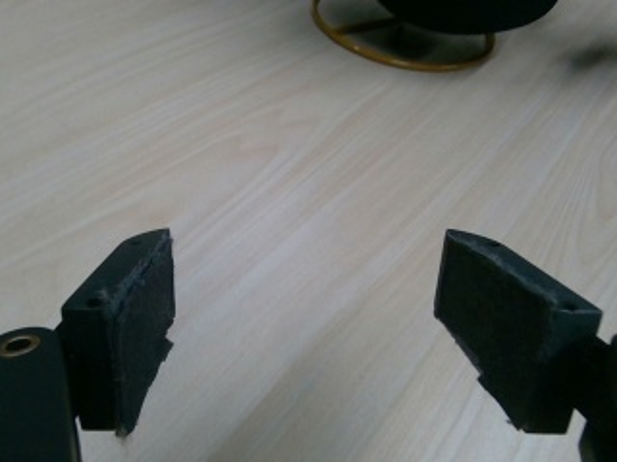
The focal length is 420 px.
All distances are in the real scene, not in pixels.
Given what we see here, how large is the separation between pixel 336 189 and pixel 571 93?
0.231m

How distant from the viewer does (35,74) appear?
0.261 metres

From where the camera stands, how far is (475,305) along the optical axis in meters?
0.092

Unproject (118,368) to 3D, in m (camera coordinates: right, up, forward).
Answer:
(-0.032, -0.023, 0.067)

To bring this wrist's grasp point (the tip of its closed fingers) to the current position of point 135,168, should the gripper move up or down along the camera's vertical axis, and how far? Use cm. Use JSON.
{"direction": "up", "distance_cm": 4.3}

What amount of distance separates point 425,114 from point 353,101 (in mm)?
50

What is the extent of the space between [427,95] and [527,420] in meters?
0.273

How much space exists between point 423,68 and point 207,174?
0.643 feet

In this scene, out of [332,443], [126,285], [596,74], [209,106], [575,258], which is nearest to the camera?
[126,285]

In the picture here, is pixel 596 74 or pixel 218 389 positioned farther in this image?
pixel 596 74

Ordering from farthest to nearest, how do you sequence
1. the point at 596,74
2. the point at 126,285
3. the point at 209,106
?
the point at 596,74, the point at 209,106, the point at 126,285

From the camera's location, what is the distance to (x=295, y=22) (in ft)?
1.150

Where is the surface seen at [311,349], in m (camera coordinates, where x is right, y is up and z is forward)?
(0.001, -0.050, 0.179)

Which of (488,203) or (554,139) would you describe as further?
(554,139)

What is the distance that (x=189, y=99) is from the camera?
0.269 meters

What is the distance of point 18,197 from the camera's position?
7.92 inches

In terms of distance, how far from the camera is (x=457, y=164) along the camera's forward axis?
0.268 meters

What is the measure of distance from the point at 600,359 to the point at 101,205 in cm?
20.8

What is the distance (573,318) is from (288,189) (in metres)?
0.175

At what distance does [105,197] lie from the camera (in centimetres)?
21.0

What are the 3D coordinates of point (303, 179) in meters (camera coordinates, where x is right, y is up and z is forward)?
(-0.003, 0.029, 0.240)

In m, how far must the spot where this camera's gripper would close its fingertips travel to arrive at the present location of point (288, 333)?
0.077

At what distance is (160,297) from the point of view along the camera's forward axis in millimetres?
88

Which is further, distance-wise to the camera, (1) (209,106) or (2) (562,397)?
(1) (209,106)

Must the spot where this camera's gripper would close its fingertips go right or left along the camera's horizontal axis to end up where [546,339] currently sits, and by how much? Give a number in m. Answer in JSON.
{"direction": "right", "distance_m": 0.041}

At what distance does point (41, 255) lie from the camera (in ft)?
0.603

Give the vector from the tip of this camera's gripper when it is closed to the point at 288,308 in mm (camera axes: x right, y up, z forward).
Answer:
(-8, -28, 75)
